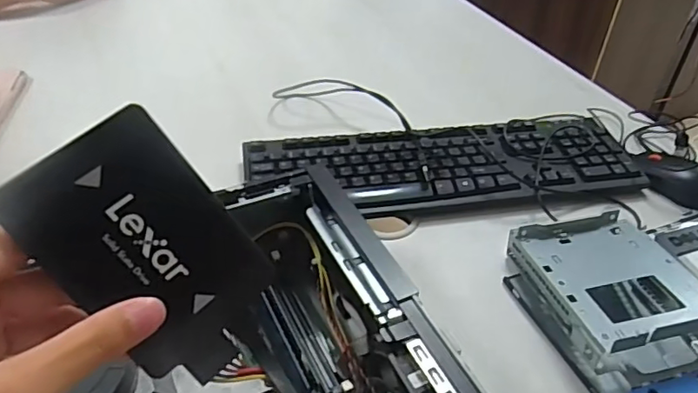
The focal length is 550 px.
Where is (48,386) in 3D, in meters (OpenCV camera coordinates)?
(-0.104, 0.066, 0.200)

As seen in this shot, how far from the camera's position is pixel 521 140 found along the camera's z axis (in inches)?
25.39

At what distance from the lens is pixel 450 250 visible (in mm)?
542

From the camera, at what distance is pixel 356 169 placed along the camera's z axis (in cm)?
59.0

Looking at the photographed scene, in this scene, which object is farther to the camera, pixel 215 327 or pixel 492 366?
pixel 492 366

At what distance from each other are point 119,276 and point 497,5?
7.623 ft

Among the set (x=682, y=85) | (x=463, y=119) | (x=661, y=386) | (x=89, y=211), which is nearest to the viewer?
(x=89, y=211)

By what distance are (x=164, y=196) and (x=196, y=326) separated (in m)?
0.059

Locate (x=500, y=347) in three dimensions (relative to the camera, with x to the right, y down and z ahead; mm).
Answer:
(125, 124, 440)

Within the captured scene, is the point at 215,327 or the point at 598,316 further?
the point at 598,316

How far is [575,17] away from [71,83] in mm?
1728

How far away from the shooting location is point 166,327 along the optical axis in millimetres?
245

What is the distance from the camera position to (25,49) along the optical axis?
0.819 meters

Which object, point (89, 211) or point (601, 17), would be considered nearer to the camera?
point (89, 211)

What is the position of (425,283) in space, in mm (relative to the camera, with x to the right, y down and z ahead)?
(70, 80, 495)

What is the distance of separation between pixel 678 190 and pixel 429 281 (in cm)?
33.0

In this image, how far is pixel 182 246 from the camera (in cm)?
24.8

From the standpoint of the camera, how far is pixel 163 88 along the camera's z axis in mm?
779

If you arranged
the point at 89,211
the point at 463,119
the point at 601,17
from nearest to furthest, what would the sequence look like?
the point at 89,211
the point at 463,119
the point at 601,17

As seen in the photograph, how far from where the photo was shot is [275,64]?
82.9 centimetres

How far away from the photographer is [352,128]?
2.347ft

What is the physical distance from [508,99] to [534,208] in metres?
0.270

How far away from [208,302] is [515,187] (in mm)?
415
